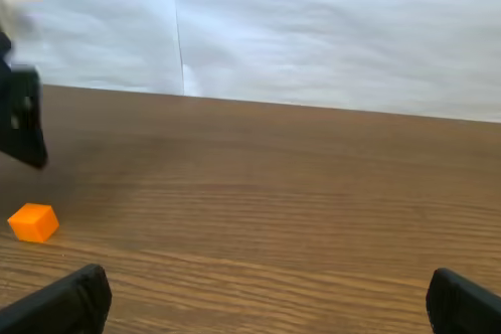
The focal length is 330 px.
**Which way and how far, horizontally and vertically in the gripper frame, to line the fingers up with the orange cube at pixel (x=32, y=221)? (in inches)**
left: 8.8in, down: 4.0in

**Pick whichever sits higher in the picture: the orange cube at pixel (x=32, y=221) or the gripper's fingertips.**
the orange cube at pixel (x=32, y=221)

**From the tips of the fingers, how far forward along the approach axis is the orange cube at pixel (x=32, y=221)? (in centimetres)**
roughly 17.5cm

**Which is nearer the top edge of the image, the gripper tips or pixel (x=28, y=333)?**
the gripper tips

